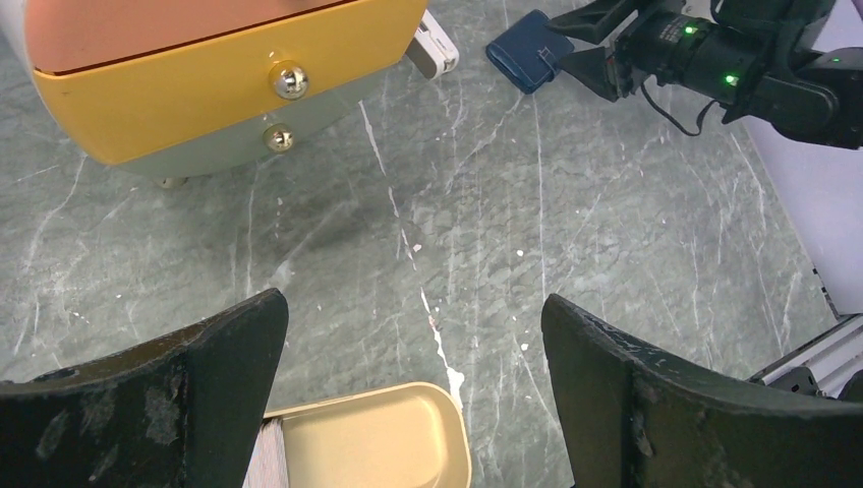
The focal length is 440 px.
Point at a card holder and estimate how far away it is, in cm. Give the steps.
Pixel: (525, 51)
Endpoints: (509, 29), (553, 77)
Size in the image = √((553 - 509)² + (77 - 29)²) = 65 px
Physical size ≈ 7.6 cm
Depth = focal length × physical size / size in the image = 440 × 7.6 / 65 = 51.4 cm
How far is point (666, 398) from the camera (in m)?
0.070
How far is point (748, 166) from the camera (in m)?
0.648
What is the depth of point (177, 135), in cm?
26.0
